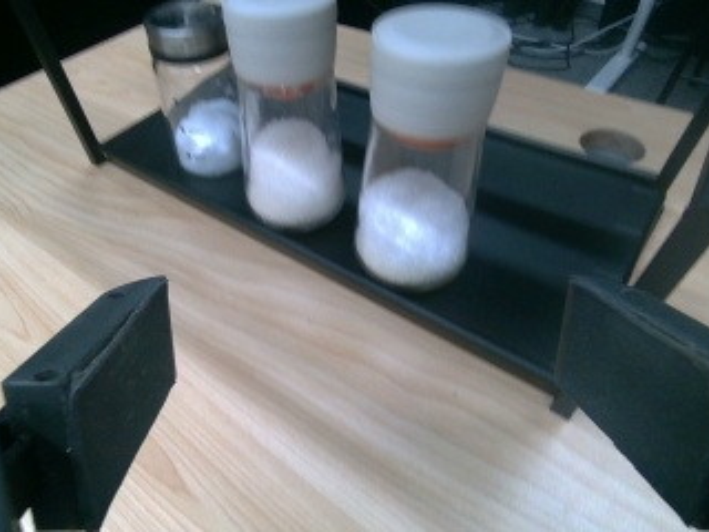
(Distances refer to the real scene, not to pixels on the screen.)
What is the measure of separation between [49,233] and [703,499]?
379 mm

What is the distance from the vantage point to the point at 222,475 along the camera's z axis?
224 millimetres

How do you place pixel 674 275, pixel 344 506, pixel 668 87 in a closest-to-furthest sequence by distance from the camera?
pixel 674 275 < pixel 344 506 < pixel 668 87

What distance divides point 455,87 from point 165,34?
0.190m

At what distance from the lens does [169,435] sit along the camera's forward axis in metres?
0.235

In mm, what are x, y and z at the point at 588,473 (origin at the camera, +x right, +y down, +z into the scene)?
(108, 96, 231)

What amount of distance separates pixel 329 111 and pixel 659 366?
0.233 m

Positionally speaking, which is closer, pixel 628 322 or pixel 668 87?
pixel 628 322

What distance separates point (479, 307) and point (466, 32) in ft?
0.478

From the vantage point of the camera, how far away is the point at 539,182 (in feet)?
1.177

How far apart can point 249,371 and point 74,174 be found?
0.809 ft

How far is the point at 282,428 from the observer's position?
24.1 cm

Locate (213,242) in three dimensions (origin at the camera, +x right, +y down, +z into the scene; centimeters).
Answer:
(-9.8, -1.6, 32.7)

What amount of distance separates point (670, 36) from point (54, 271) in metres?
2.409

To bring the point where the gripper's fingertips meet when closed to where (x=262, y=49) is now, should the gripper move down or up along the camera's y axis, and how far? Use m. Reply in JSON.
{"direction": "up", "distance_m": 0.111}

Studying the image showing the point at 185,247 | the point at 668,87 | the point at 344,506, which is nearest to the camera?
the point at 344,506

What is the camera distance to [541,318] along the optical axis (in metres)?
0.277

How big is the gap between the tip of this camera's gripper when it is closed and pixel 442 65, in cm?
11.8

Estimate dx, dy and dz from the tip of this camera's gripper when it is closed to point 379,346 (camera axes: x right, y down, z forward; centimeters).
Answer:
(1.4, 3.9, 16.2)

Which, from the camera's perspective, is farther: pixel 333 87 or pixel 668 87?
pixel 668 87

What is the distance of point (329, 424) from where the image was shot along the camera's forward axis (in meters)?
0.245

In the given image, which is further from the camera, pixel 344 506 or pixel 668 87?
pixel 668 87

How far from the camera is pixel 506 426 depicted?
0.806 ft

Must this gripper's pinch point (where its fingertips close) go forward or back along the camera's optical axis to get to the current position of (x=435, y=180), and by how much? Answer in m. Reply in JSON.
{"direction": "forward", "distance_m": 0.122}

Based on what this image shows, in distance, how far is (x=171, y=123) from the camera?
1.080 feet

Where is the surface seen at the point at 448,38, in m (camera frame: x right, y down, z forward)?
(0.037, -0.091, 0.196)

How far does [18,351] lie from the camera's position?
0.266 meters
